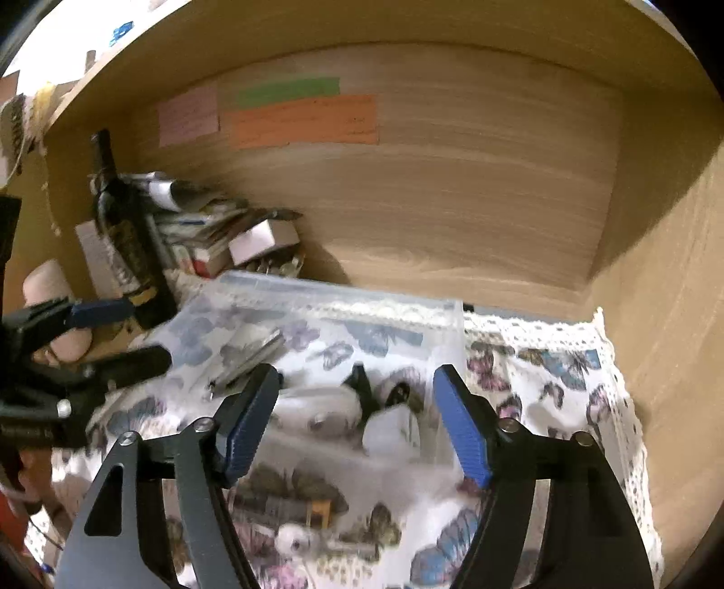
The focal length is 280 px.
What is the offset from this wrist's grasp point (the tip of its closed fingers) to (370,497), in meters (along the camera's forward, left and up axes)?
(0.040, -0.011, -0.109)

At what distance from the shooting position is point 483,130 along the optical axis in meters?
0.252

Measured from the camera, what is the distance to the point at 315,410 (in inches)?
7.69

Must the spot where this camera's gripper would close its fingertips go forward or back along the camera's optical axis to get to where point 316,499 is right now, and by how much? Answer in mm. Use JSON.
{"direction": "forward", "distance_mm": 38}

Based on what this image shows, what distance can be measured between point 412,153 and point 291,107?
0.167m

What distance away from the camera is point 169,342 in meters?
0.294

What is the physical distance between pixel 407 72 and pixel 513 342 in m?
0.339

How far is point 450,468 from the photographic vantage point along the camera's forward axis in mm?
184

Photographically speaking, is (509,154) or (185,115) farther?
(185,115)

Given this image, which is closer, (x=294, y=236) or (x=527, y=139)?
(x=527, y=139)

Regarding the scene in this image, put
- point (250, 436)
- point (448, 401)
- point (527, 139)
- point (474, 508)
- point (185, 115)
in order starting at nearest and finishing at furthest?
1. point (250, 436)
2. point (448, 401)
3. point (474, 508)
4. point (527, 139)
5. point (185, 115)

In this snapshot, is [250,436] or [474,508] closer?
[250,436]

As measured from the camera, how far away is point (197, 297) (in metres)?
0.349

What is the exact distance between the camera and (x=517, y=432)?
6.7 centimetres

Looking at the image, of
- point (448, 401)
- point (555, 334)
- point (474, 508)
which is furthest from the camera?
point (555, 334)

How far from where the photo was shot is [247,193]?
379mm

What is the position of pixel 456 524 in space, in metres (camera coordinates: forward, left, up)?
(0.144, -0.074, -0.162)

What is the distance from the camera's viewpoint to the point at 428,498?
0.165m

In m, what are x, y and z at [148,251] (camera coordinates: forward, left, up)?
(0.294, 0.275, 0.065)

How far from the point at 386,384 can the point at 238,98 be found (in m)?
0.413

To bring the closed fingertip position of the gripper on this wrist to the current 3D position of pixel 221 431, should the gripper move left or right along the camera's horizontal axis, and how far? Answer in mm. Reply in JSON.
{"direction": "left", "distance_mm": 40}

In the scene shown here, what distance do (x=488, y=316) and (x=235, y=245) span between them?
33.8cm

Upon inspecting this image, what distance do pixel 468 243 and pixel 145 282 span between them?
0.431 m

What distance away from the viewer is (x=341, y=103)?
0.905 feet

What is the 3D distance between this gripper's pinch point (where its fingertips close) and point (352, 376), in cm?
13.0

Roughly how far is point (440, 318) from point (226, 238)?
29.5 cm

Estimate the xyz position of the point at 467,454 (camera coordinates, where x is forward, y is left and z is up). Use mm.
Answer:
(71, -34, -47)
